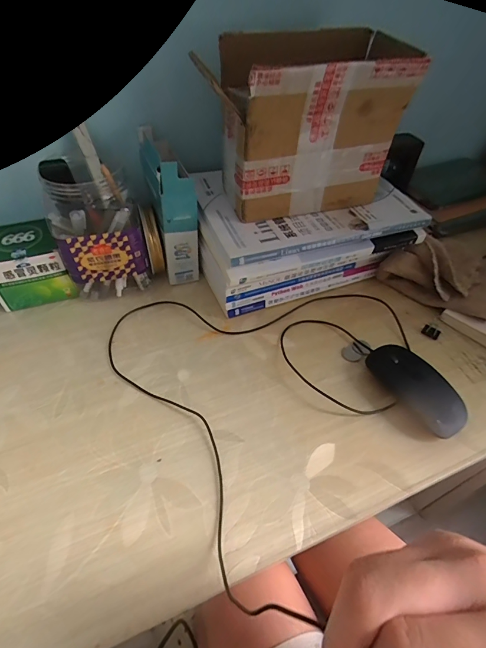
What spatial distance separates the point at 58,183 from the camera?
370mm

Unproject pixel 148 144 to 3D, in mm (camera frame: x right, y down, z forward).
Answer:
(-113, -215, 427)

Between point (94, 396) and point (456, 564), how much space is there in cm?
33.8

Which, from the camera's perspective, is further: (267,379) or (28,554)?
(267,379)

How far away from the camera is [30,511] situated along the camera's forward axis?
30.3 centimetres

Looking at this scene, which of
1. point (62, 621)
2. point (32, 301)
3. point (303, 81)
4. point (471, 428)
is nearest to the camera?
point (62, 621)

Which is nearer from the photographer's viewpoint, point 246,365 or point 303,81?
point 303,81

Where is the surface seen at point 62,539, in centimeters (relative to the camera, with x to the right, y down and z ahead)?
(-14.6, 17.5, 29.0)

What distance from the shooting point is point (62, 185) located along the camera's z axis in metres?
0.371

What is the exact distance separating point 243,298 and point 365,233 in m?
0.162

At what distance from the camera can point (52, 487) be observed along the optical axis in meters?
0.316

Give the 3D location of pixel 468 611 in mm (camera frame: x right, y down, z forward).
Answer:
(81, 103, 128)

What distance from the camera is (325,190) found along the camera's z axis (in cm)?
41.2

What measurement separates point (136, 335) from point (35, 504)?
0.630 ft

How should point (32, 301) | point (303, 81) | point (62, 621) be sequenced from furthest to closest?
point (32, 301) → point (303, 81) → point (62, 621)

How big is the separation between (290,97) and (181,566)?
40.2 cm

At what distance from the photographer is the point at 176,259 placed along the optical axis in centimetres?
45.6

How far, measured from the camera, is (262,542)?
0.961 feet

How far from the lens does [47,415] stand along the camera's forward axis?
14.19 inches

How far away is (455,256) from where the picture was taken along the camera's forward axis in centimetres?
48.2

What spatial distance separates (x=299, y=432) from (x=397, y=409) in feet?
0.344

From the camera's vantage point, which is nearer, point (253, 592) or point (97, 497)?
point (97, 497)

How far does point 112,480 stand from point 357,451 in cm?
23.1
